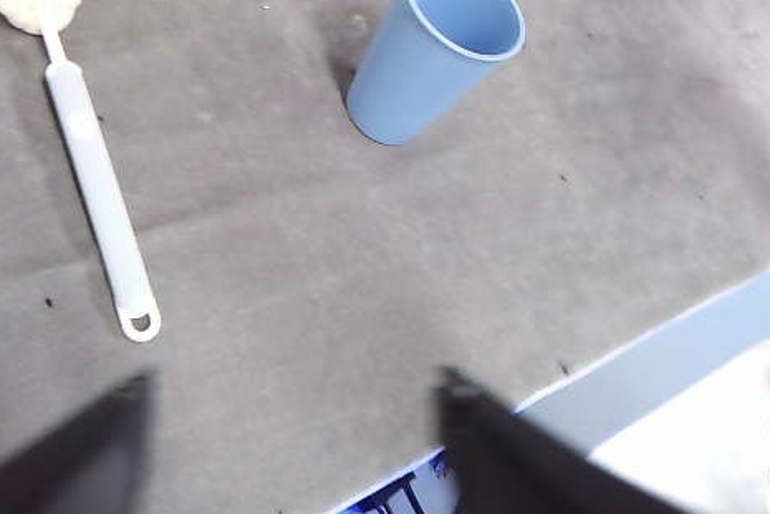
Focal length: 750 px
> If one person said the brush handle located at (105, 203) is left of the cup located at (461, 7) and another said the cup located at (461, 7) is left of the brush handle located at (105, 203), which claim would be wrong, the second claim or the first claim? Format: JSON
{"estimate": "the second claim"}
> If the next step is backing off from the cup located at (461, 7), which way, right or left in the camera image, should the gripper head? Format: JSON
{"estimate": "left"}
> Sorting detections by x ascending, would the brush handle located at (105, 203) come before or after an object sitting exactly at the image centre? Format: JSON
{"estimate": "before"}
